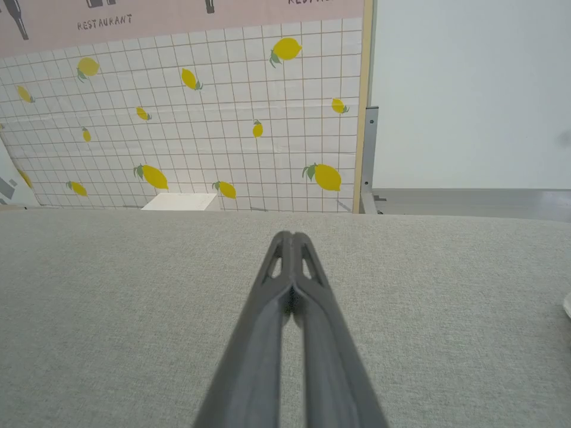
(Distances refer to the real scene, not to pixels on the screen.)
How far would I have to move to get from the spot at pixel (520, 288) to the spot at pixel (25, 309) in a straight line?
479 mm
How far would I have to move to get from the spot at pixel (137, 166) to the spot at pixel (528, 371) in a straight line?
1089 mm
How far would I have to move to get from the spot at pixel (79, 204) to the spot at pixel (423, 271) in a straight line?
1280 mm
